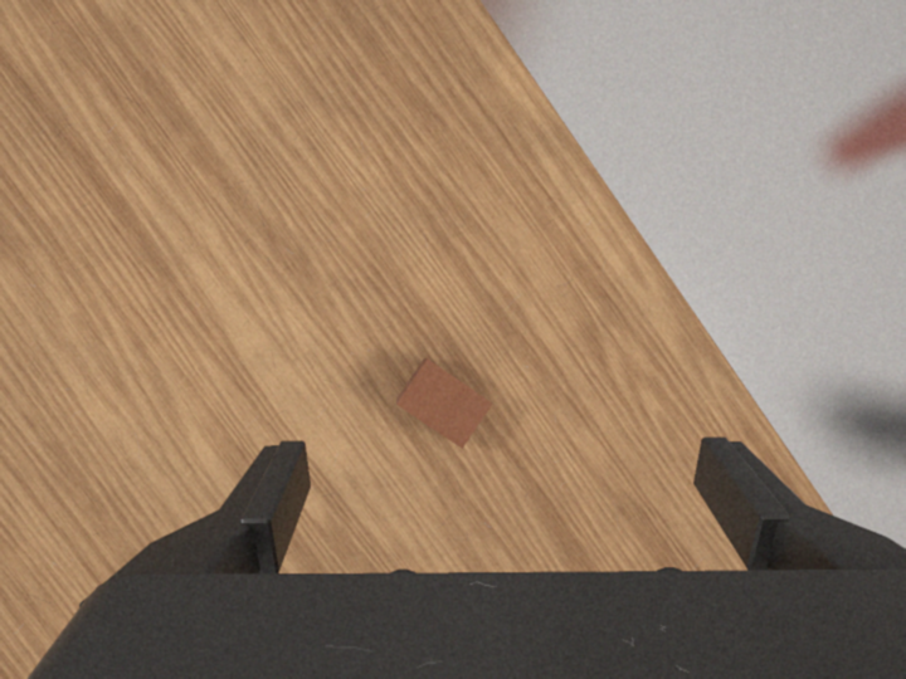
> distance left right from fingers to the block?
I'd say 0.017 m to the left.
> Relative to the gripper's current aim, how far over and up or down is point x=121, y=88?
I'd say 0.236 m to the left and 0.082 m up.
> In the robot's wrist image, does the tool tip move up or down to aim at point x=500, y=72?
Go up to aim at point x=500, y=72.
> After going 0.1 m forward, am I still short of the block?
yes
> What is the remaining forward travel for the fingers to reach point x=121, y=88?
Something like 0.315 m.
